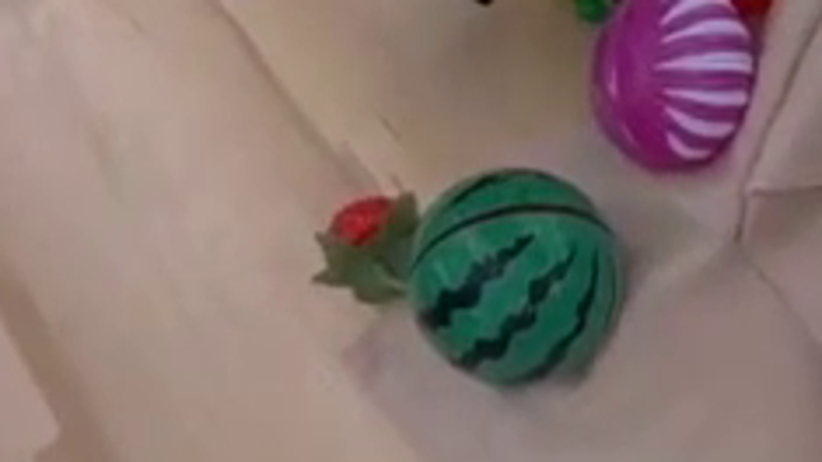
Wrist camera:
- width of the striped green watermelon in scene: 2 inches
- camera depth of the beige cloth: 13 inches
